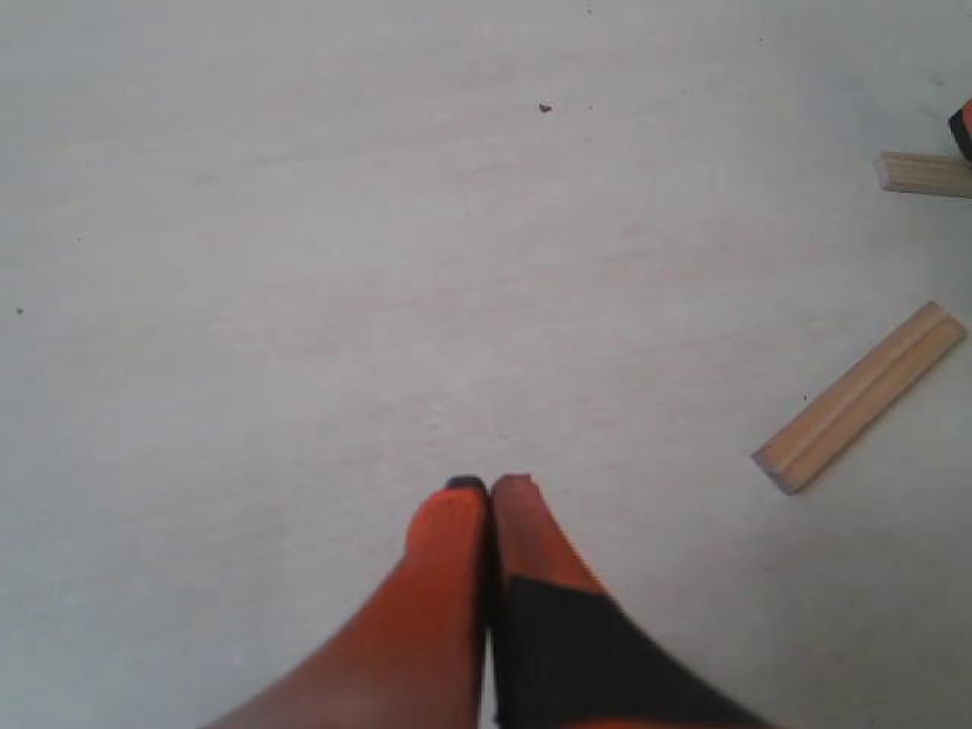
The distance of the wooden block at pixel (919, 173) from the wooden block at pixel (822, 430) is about 15.8cm.
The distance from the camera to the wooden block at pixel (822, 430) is 27.3cm.
